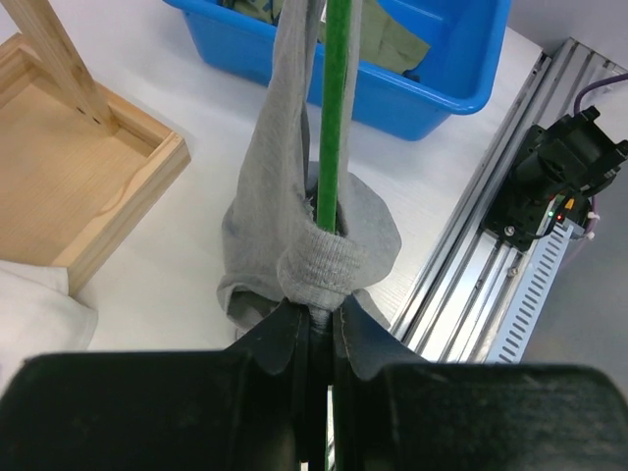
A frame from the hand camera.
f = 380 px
Input: The spot at pixel x=228, y=45 is less than 100 cm from camera, true? (yes/no)
Output: yes
Input: The grey knit at x=319, y=266 is less than 24 cm from camera, true? (yes/no)
Output: yes
Input: The spot at pixel x=62, y=33 is less than 73 cm from camera, true? (yes/no)
Output: yes
Input: The spot at pixel x=330, y=316 is less than 5 cm from camera, true? (yes/no)
Output: no
